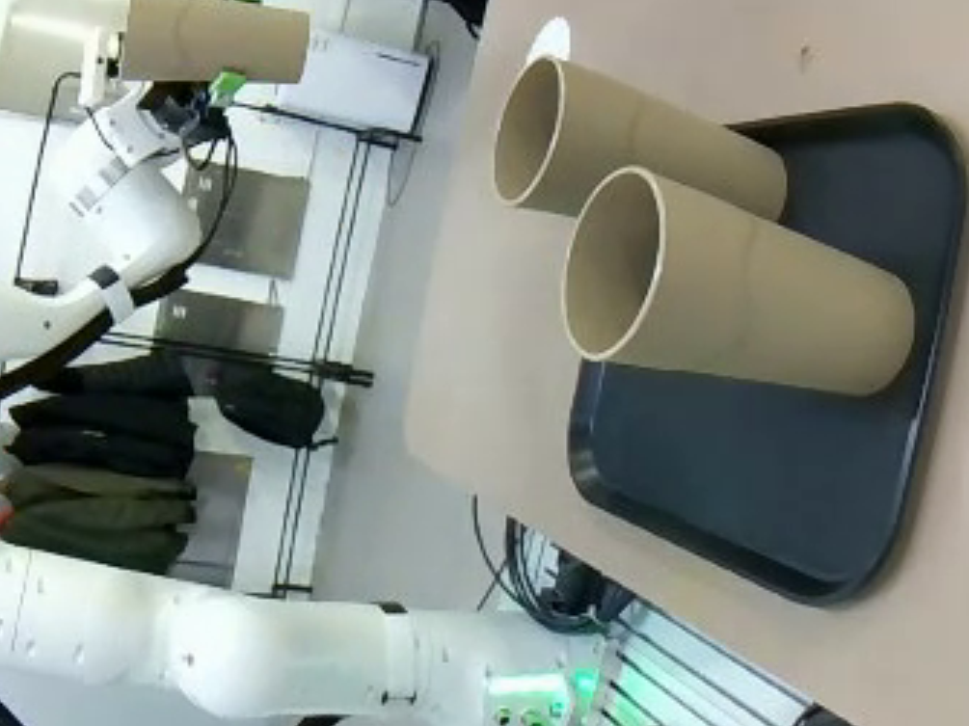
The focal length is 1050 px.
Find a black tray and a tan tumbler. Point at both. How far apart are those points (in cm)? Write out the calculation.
Black tray: pixel (779, 484), depth ~ 57.1 cm
Tan tumbler: pixel (684, 282), depth ~ 41.2 cm
Gap in the image plane ~ 11.3 cm
Depth gap = 57.1 - 41.2 = 15.9 cm
Total distance = sqrt(gap in the image plane**2 + depth gap**2) = sqrt(11.3**2 + 15.9**2) = 19.5 cm
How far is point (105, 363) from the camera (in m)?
3.825
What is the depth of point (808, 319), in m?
0.452
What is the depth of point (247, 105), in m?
3.940
